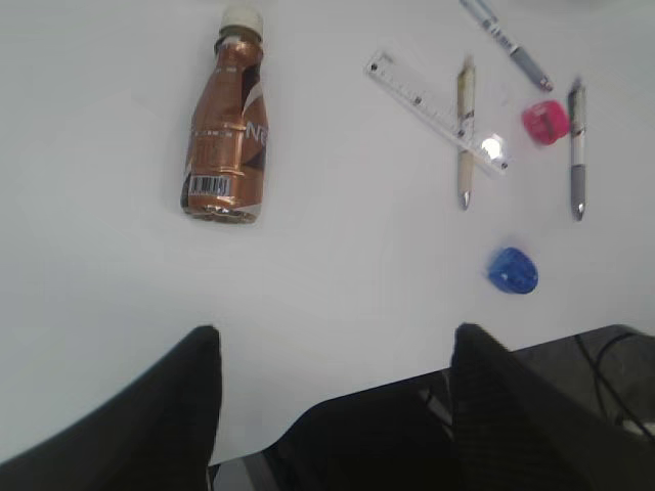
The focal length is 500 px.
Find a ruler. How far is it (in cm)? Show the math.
Pixel: (401, 82)
Opposite edges: (370, 59), (508, 165)
Span in pixels = √((508 − 370)² + (165 − 59)²) = 174 px
Physical span ≈ 16.0 cm
Depth = focal length × physical span ÷ span in pixels = 500 × 16.0 ÷ 174 = 46.0 cm
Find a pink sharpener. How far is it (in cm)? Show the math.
Pixel: (544, 120)
Opposite edges: (535, 105), (557, 138)
Span in pixels = √((557 − 535)² + (138 − 105)²) = 40 px
Physical span ≈ 3.8 cm
Depth = focal length × physical span ÷ span in pixels = 500 × 3.8 ÷ 40 = 47.5 cm
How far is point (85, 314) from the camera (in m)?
0.367
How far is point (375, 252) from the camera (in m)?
0.435
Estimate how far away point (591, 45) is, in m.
0.525
